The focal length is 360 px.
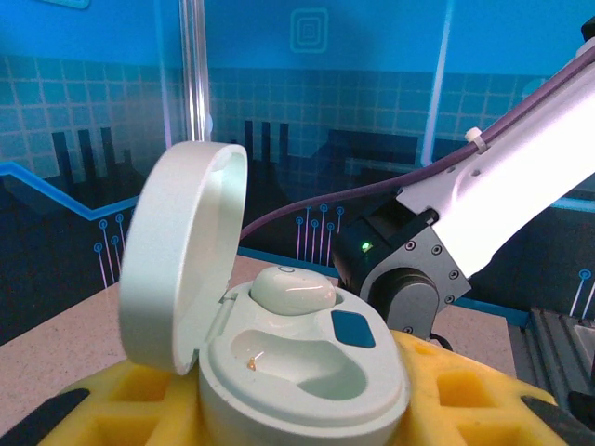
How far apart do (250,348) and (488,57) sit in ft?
2.17

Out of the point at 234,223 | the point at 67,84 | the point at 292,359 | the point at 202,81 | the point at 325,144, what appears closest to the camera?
the point at 292,359

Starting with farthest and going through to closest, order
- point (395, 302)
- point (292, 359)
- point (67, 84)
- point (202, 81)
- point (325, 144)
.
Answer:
point (202, 81) → point (325, 144) → point (67, 84) → point (395, 302) → point (292, 359)

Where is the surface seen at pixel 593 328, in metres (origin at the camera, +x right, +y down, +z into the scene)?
(0.501, 0.180, 0.606)

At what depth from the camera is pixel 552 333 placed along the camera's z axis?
59.1cm

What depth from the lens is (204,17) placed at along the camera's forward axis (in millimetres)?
750

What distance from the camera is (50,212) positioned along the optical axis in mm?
569

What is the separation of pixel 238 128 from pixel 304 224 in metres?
0.26

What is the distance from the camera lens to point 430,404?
0.06 metres

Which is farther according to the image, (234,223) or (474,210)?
(474,210)

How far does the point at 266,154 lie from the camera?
79.3 centimetres

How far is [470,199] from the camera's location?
0.21 m

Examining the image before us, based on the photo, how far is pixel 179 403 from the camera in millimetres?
64

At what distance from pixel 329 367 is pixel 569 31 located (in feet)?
2.23

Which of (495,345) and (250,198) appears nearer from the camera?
(495,345)

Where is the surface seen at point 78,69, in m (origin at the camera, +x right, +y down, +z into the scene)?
(-0.349, -0.244, 0.570)

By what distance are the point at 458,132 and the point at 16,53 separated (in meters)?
0.68

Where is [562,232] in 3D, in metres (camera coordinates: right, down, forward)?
(0.448, 0.017, 0.603)

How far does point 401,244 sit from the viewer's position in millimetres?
207

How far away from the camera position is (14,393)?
450 millimetres

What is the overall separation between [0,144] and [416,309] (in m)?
0.58

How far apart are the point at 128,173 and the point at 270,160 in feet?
0.94

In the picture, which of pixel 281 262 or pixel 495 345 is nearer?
pixel 495 345
